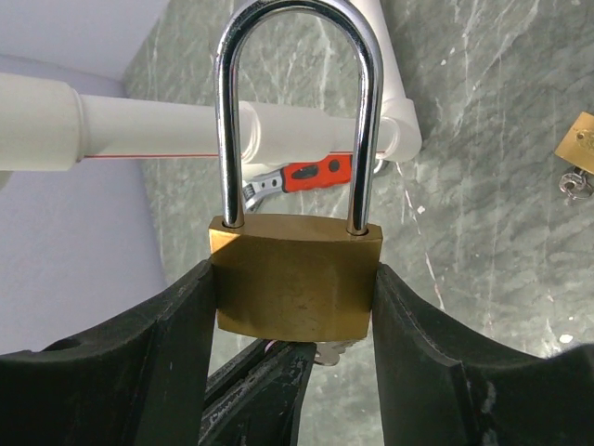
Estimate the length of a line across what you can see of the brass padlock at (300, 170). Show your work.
Actual size ~ 4.6 cm
Edge pixels: (221, 170), (372, 171)
Size in pixels = sqrt((372 - 221)**2 + (171 - 170)**2) = 151 px
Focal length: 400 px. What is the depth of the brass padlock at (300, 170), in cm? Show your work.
Distance = focal length * actual size / size in pixels = 400 * 4.6 / 151 = 12.2 cm
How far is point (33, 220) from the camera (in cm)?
61.9
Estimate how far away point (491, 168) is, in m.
0.306
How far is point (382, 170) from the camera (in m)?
0.374
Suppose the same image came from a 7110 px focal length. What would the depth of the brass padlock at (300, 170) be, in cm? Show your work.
Distance = focal length * actual size / size in pixels = 7110 * 4.6 / 151 = 216.6 cm
